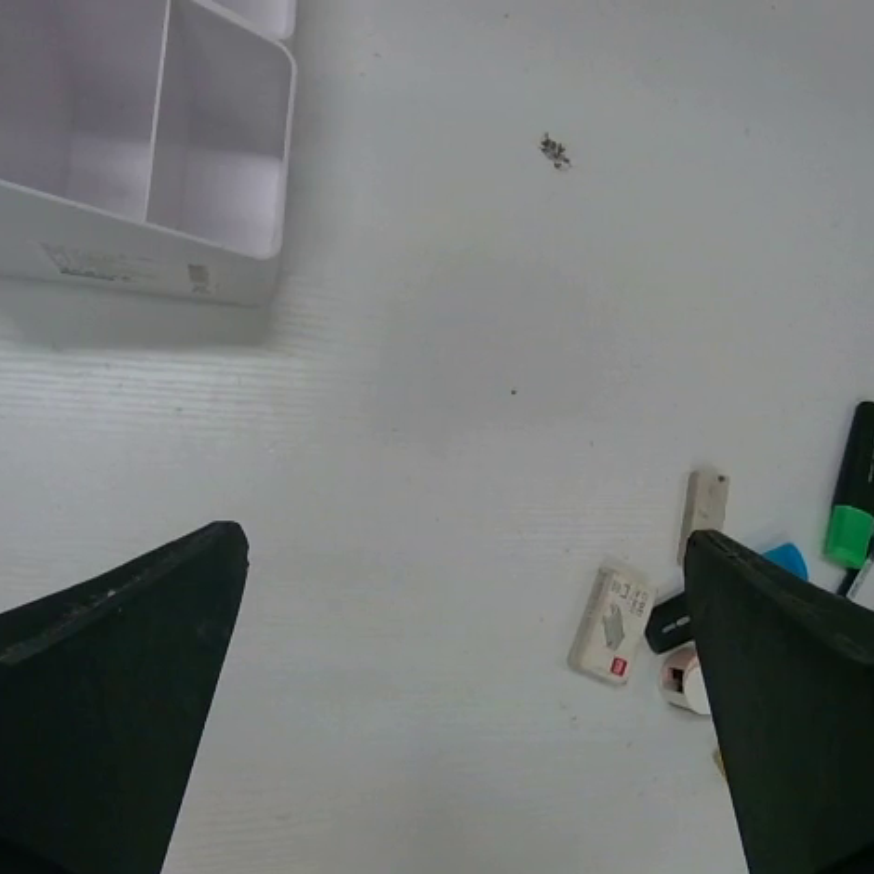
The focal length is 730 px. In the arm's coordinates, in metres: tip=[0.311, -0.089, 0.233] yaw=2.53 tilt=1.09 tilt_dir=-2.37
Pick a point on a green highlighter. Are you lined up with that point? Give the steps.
Green highlighter: pixel (860, 478)
Going straight down, the gripper lands at: (327, 565)
Gap right in the image ~ 0.312 m
Gap up in the image ~ 0.055 m
Image right, in the arm's axes = (cos(yaw), sin(yaw)) = (cos(2.53), sin(2.53)) = (-0.819, 0.574)
Image up, in the arm's axes = (-sin(yaw), cos(yaw)) = (-0.574, -0.819)
Move = gap right * image right + gap up * image up = 0.312 * (-0.819, 0.574) + 0.055 * (-0.574, -0.819) = (-0.287, 0.134) m
Target = tip + move = (0.311, -0.089) + (-0.287, 0.134) = (0.024, 0.045) m
Distance to move = sqrt((-0.287)**2 + 0.134**2) = 0.317 m
Lined up (within 0.02 m)? 0.317 >= 0.02, so no
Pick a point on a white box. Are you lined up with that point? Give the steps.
White box: pixel (99, 144)
Going straight down, the gripper lands at: (327, 565)
Gap right in the image ~ -0.116 m
Gap up in the image ~ 0.193 m
Image right, in the arm's axes = (cos(yaw), sin(yaw)) = (cos(2.53), sin(2.53)) = (-0.819, 0.574)
Image up, in the arm's axes = (-sin(yaw), cos(yaw)) = (-0.574, -0.819)
Move = gap right * image right + gap up * image up = -0.116 * (-0.819, 0.574) + 0.193 * (-0.574, -0.819) = (-0.016, -0.225) m
Target = tip + move = (0.311, -0.089) + (-0.016, -0.225) = (0.295, -0.314) m
Distance to move = sqrt((-0.016)**2 + (-0.225)**2) = 0.226 m
Lined up (within 0.02 m)? 0.226 >= 0.02, so no
